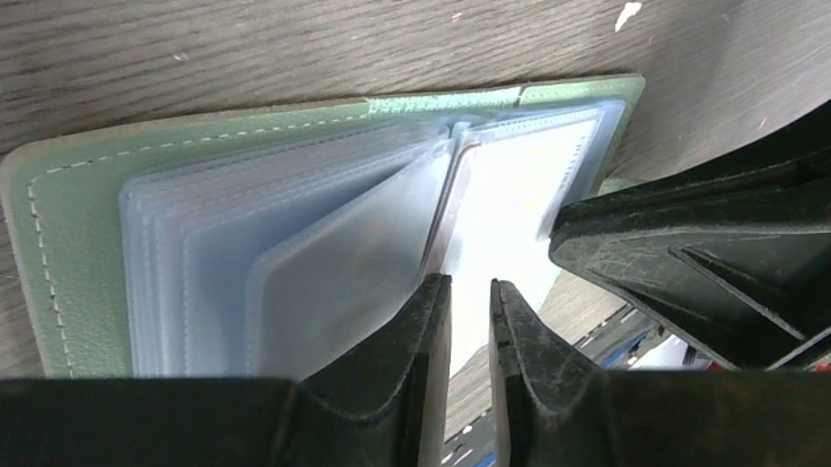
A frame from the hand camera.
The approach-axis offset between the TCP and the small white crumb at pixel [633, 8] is 0.061 m.
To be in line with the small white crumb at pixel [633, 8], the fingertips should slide 0.046 m right.
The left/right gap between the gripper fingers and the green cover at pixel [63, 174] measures 0.057 m left.
